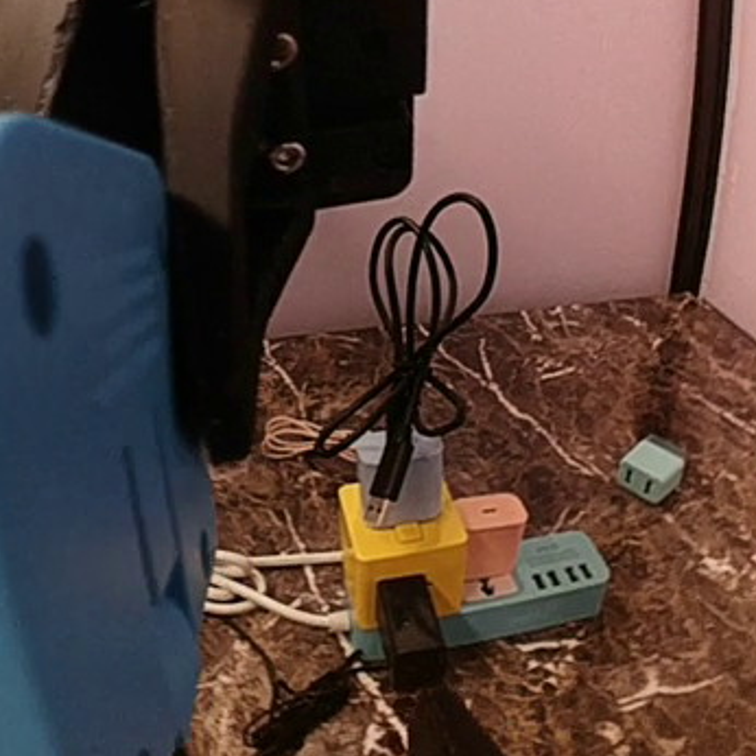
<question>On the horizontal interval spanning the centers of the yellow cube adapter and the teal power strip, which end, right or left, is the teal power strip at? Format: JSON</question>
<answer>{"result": "right"}</answer>
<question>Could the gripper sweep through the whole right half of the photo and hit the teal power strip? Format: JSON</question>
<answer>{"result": "yes"}</answer>
